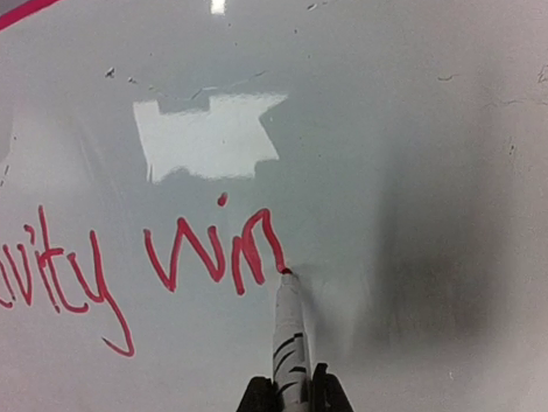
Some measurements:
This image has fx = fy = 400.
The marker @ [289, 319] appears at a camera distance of 121 mm.
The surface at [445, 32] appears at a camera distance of 112 mm.
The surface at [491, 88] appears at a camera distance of 115 mm.
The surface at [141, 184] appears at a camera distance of 142 mm.
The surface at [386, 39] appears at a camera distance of 115 mm.
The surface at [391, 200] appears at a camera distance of 132 mm.
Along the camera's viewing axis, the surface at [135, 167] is 140 mm out.
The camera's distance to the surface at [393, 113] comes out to 123 mm.
